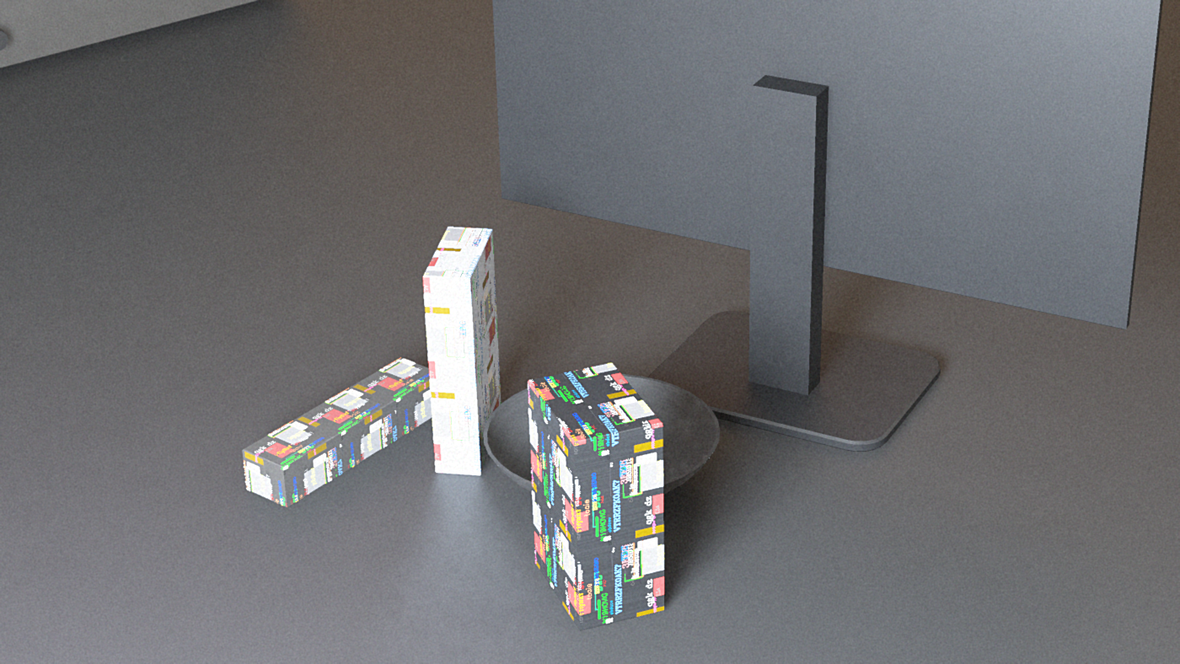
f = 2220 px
Give the depth of the monitor located at x=841, y=168 relative to the camera.
(A) 1.3m
(B) 1.8m
(B)
Which is closest to the camera between the spot at x=238, y=20 and the spot at x=238, y=398?
(A) the spot at x=238, y=20
(B) the spot at x=238, y=398
(B)
How far into the scene is the box located at x=339, y=433, counting from the camera?
(A) 1.8m
(B) 0.9m
(A)
Which is closer: the spot at x=299, y=649, the spot at x=88, y=418?
(A) the spot at x=88, y=418
(B) the spot at x=299, y=649
(B)
What distance is the spot at x=708, y=420 from the camera at?
(A) 3.0m
(B) 1.1m
(C) 1.8m
(D) 0.6m
(C)
Can you tell how far the spot at x=349, y=545 is from the camera?
(A) 0.9m
(B) 1.7m
(C) 0.4m
(B)
Let me know the depth of the spot at x=975, y=116.
(A) 5.4m
(B) 3.0m
(C) 1.7m
(C)
